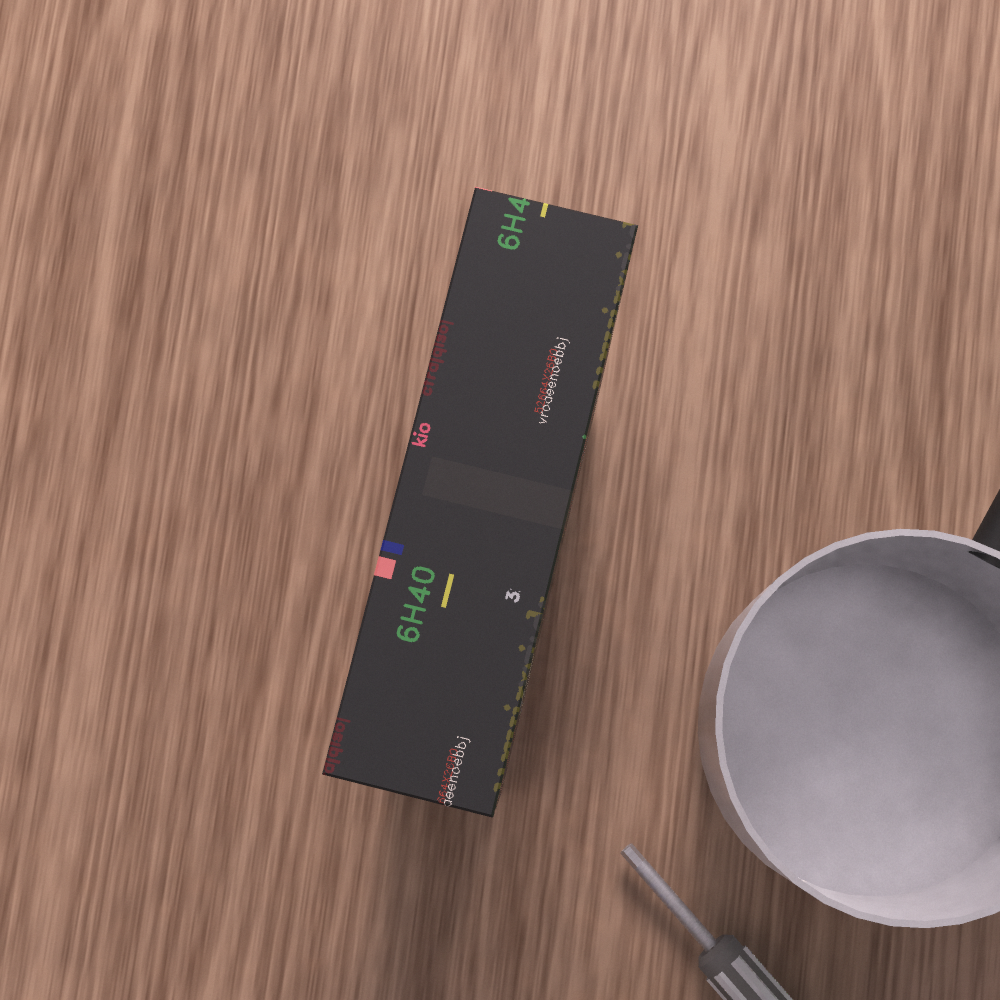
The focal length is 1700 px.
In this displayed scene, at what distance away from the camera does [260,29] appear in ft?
2.882

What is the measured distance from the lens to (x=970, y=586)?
0.804m

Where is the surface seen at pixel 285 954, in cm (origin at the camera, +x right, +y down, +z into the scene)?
(-10.2, 21.7, 81.0)

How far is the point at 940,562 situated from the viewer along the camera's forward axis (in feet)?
2.592

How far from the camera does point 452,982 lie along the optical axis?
80.7 centimetres

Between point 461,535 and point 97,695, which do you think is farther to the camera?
point 97,695

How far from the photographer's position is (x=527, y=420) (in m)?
0.537

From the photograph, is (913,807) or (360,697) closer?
(360,697)

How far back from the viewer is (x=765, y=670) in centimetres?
82.4

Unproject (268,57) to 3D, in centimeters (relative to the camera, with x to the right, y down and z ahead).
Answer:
(-11.9, -22.8, 87.6)

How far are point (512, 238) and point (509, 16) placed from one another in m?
0.371

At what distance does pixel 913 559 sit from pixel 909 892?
0.521 ft

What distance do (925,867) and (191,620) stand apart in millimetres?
373

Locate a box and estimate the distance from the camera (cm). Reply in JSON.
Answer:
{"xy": [482, 504], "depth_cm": 53.3}

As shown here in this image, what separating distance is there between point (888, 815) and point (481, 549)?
367mm

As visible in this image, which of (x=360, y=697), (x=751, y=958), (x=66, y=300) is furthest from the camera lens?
(x=66, y=300)

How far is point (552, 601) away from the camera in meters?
0.833

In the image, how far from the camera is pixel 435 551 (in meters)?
0.531
